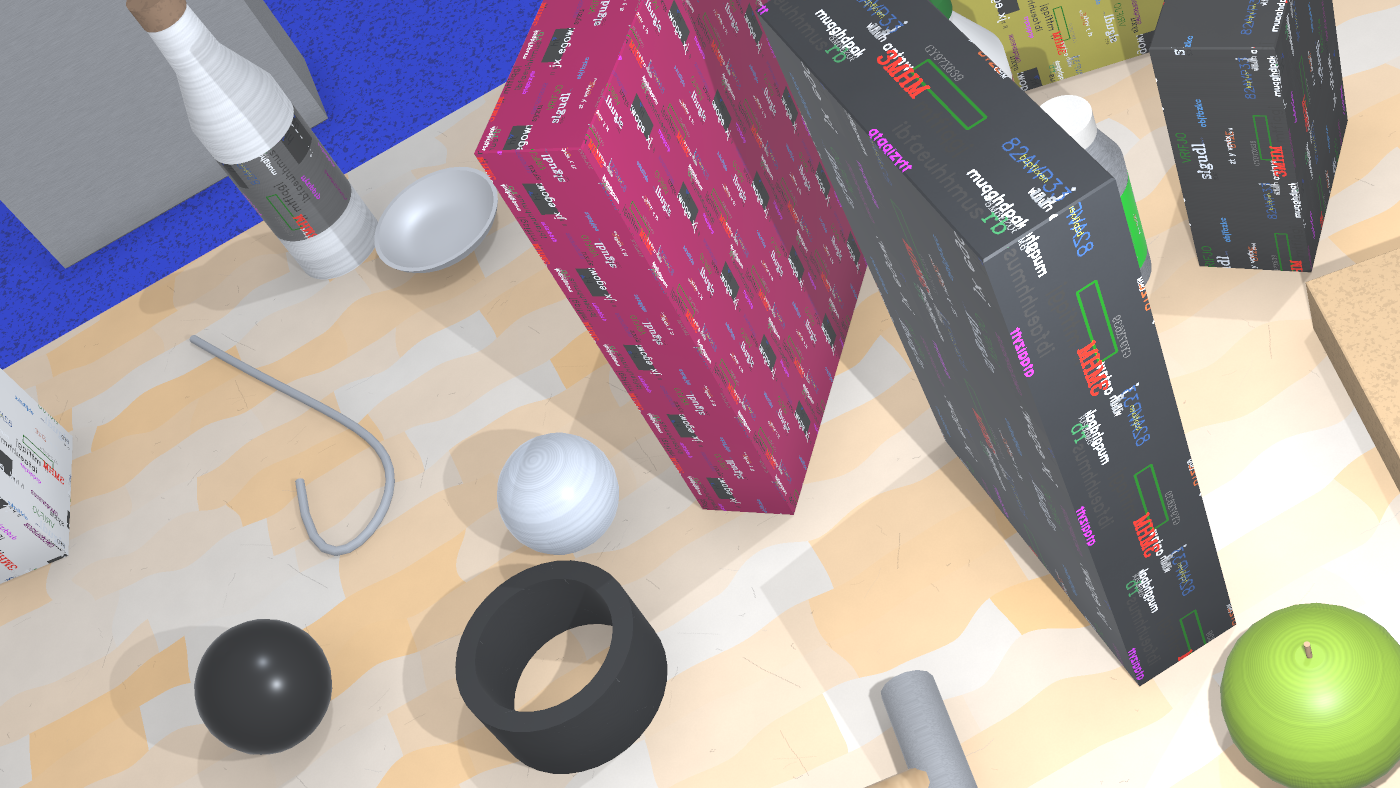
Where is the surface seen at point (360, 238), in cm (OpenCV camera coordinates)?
(-22.5, -10.3, 123.8)

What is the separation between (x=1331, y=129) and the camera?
3.231 ft

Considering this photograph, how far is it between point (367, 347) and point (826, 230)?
33.4 centimetres

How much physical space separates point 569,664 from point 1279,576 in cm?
36.5

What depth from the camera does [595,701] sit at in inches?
35.94

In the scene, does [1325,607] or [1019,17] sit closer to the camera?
[1325,607]

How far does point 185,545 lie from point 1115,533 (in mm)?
614

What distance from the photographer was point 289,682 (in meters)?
0.980

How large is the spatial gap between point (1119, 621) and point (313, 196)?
61.5 cm

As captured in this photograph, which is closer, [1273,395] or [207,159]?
[1273,395]

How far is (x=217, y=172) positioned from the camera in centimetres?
237.4

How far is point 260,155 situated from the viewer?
45.69 inches

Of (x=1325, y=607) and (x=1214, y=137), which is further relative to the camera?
(x=1214, y=137)

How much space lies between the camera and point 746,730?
930 millimetres

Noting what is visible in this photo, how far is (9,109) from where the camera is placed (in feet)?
7.261

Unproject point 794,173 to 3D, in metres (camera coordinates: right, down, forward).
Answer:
(0.050, -0.116, 0.985)

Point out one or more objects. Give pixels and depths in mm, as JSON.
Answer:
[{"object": "ball", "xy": [557, 493], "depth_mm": 987}, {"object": "box", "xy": [1014, 310], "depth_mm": 661}]

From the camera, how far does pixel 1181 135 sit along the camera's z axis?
36.25 inches
